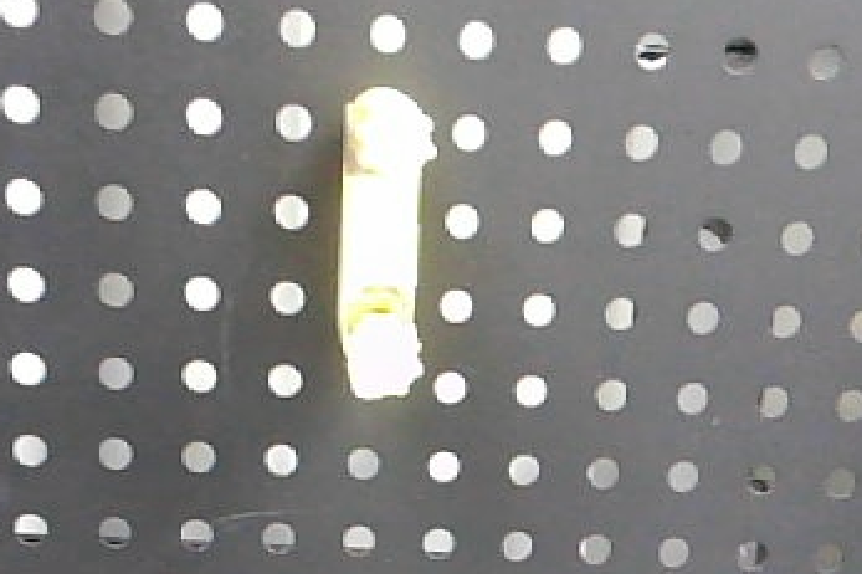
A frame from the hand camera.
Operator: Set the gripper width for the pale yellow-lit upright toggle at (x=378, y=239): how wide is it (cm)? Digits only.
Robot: 1.3
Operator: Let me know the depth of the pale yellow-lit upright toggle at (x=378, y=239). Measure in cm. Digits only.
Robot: 21.0
